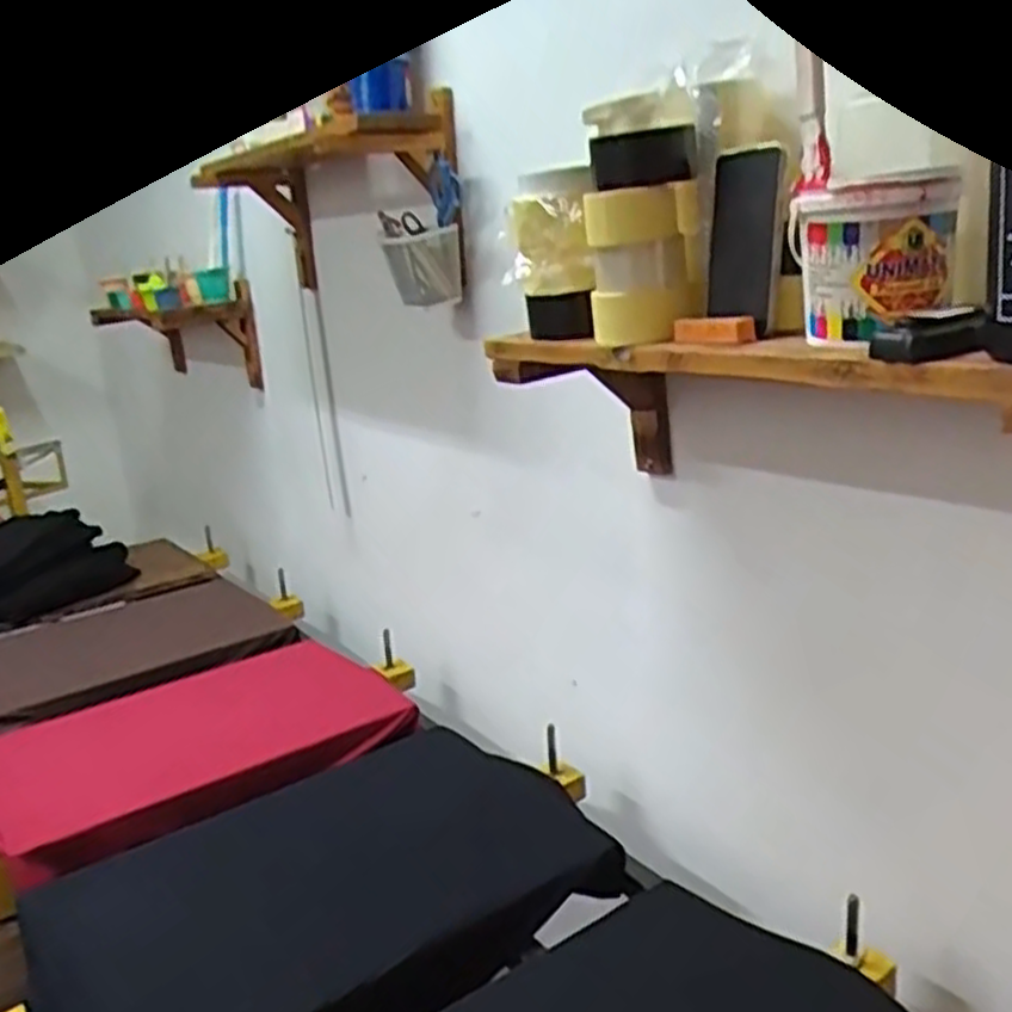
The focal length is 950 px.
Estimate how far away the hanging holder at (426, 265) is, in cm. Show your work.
Edge pixels: (428, 229), (428, 307)
Physical span ~ 12.6 cm
Span in the image = 307 - 229 = 78 px
Depth = focal length * physical span / span in the image = 950 * 12.6 / 78 = 153.5 cm
